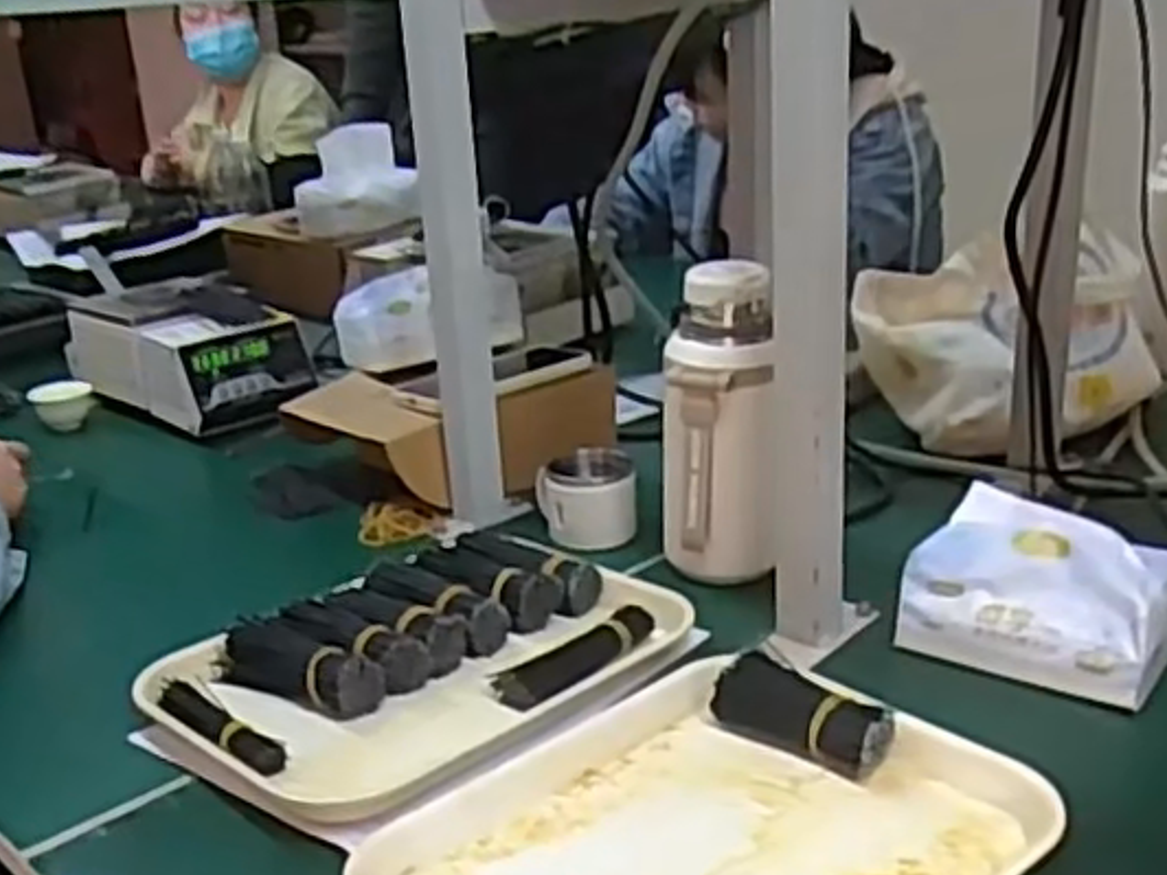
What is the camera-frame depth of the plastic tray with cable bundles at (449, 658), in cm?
81.6
